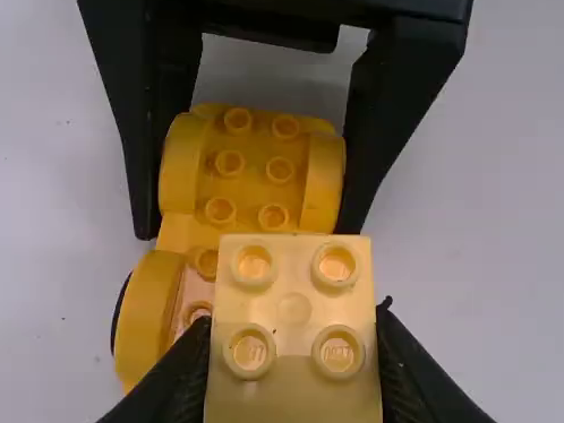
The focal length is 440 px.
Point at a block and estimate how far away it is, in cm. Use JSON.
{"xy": [295, 368], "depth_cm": 8.1}
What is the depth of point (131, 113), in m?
0.122
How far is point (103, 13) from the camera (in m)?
0.110
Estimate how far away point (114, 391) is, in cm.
13.4
